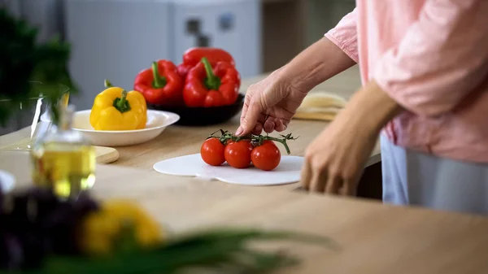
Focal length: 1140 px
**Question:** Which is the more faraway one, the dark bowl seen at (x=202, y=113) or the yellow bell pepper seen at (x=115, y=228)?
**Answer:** The dark bowl is deeper.

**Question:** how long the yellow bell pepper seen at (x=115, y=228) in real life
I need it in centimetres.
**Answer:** Around 8.4 centimetres long.

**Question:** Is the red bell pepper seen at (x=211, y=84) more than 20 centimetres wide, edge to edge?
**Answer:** no

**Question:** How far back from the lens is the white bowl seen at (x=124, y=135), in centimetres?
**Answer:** That's 192.6 centimetres.

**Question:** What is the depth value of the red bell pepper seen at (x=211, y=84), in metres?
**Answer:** Depth: 2.152 metres.

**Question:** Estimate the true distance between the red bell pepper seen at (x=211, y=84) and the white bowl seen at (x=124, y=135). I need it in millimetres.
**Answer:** Roughly 282 millimetres.

